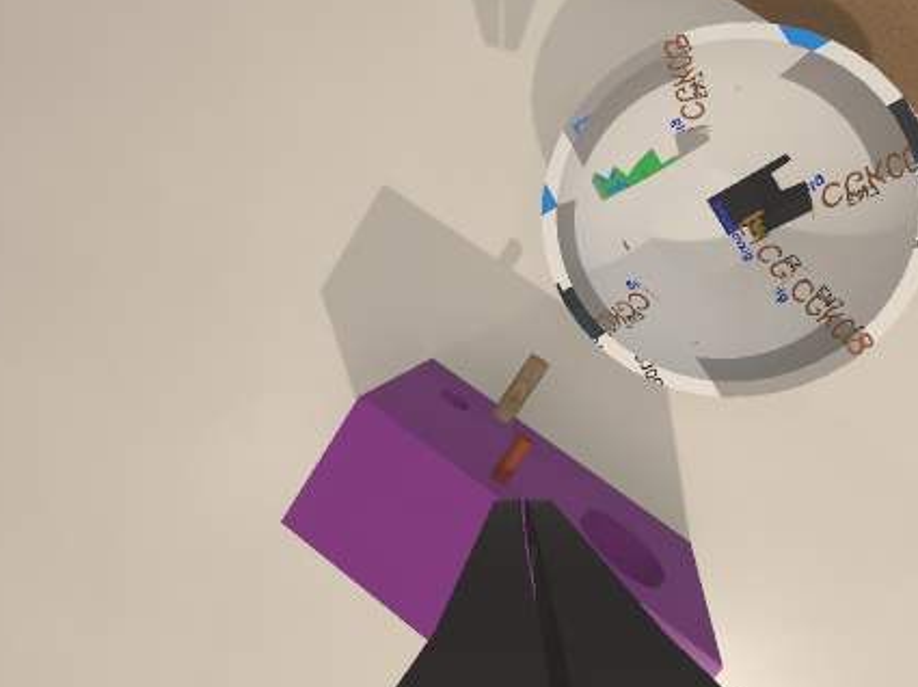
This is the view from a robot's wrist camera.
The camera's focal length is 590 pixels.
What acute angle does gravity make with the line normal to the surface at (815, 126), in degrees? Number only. 54
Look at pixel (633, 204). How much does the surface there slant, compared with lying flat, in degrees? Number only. 44
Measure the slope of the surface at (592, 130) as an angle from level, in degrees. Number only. 68
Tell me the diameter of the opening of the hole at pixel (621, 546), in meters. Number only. 0.033
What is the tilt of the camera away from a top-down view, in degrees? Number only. 17
